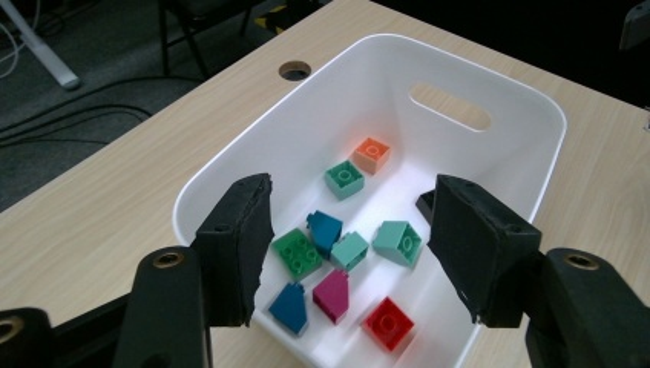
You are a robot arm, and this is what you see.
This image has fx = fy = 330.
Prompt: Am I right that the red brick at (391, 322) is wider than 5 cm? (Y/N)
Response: N.

